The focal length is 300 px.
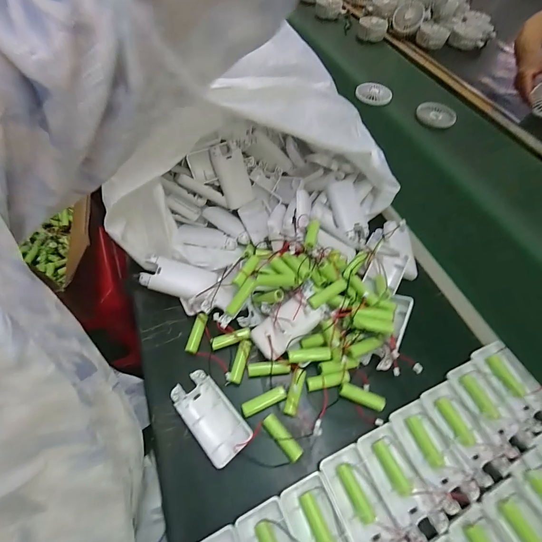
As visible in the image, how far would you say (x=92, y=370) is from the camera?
8.23 inches

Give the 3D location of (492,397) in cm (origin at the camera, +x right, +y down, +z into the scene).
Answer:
(25.0, 14.3, 34.2)

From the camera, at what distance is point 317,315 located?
356 mm

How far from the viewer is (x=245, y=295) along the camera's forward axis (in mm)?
369

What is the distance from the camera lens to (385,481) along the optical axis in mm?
299

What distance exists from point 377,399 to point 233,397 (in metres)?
0.162

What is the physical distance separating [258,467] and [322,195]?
0.375m

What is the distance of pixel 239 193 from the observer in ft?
1.549

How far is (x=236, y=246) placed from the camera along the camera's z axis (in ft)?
1.445

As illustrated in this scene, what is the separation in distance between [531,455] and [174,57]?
48.3 cm

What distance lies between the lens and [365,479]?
0.968 feet

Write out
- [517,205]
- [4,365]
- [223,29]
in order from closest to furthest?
[4,365] < [223,29] < [517,205]

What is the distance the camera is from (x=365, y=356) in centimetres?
36.8

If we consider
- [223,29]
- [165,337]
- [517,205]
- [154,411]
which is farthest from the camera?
[517,205]

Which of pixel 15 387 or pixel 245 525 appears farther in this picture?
pixel 245 525

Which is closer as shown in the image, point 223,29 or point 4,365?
point 4,365

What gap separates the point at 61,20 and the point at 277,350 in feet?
1.033

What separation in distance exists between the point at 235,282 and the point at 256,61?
0.285 m

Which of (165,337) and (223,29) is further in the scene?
(165,337)

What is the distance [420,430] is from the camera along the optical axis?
324 mm

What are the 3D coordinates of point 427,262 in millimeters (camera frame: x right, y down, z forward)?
(239, -13, 463)

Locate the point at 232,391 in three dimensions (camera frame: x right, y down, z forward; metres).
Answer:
(-0.045, 0.142, 0.356)

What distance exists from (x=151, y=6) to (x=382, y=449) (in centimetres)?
41.7
